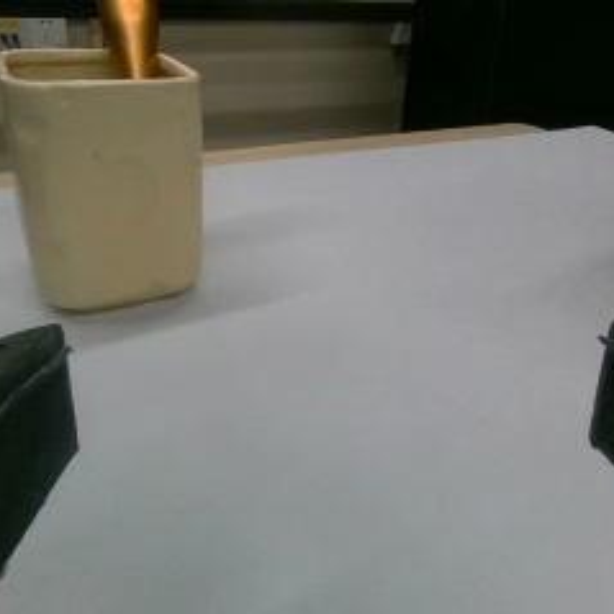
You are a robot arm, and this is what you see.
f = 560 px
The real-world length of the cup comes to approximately 132 millimeters.
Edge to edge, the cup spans 79 millimeters.
